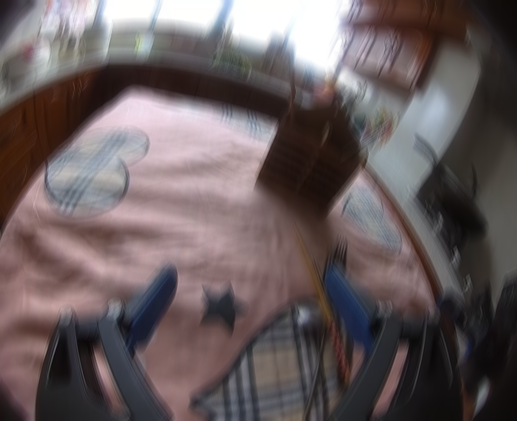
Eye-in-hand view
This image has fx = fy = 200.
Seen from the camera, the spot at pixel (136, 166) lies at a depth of 9.9 inches.
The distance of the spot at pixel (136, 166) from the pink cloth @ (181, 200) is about 3.7 inches.
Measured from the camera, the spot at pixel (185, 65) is 37.8 inches away.
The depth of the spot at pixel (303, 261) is 9.8 inches.
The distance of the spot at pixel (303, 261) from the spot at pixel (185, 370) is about 7.5 inches.
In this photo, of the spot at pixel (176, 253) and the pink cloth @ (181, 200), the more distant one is the pink cloth @ (181, 200).
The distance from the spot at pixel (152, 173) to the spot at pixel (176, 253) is 5.2 inches.
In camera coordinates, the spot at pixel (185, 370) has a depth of 4.7 inches.
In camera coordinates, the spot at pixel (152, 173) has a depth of 10.1 inches.
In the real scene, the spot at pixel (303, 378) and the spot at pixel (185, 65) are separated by 56.4 inches, point to point.
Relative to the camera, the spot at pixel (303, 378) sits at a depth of 5.6 inches.
